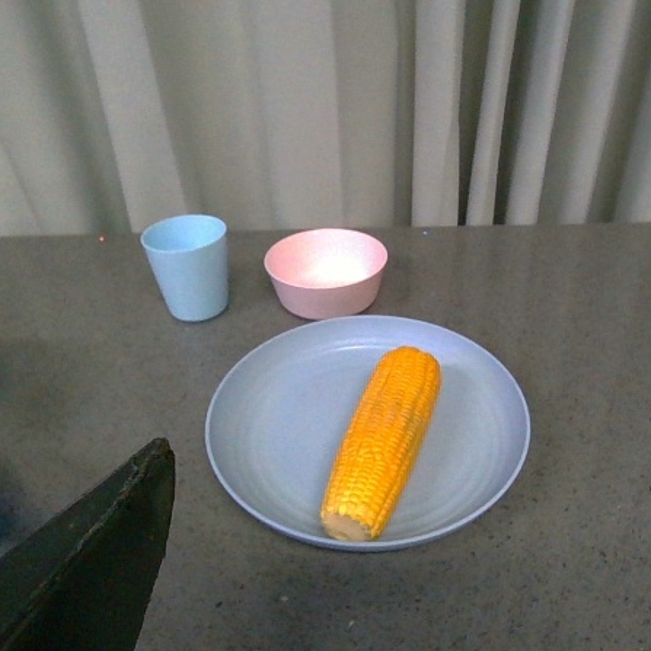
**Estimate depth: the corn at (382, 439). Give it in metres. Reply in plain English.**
The corn at (382, 439) sits about 0.354 meters away.

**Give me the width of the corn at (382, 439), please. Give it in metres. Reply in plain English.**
Somewhere near 0.047 meters.

